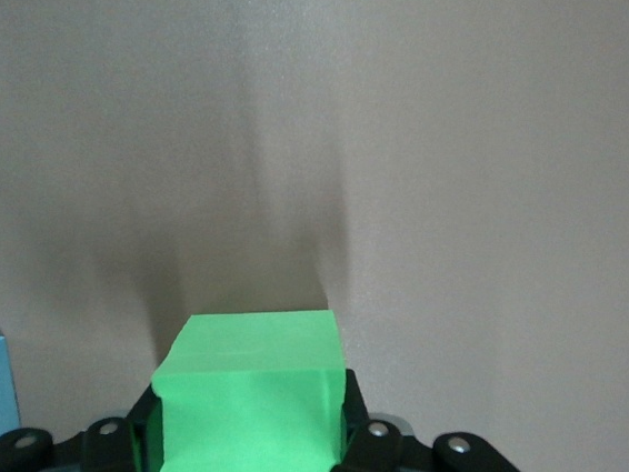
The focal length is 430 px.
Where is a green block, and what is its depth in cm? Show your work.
Position in the image: (249, 384)
Edge pixels: (163, 409), (340, 409)
Span in the image = 340 − 163 = 177 px
Real span ≈ 5.3 cm
Depth = focal length × real span ÷ span in the image = 430 × 5.3 ÷ 177 = 12.9 cm
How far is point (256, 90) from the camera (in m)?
0.169
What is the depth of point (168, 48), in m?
0.164
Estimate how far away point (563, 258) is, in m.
0.193
